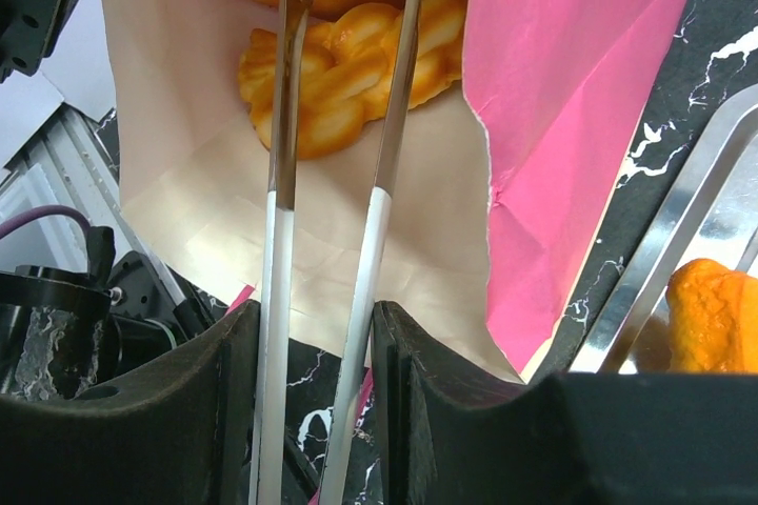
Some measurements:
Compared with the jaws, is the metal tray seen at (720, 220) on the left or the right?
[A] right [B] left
A
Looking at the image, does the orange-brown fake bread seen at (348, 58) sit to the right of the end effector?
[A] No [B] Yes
B
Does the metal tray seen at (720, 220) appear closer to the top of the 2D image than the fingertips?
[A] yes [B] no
A
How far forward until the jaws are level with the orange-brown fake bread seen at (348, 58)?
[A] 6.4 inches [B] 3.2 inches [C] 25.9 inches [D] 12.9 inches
A
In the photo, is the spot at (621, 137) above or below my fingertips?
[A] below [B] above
B
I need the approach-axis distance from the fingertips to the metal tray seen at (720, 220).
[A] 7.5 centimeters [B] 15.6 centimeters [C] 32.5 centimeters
A
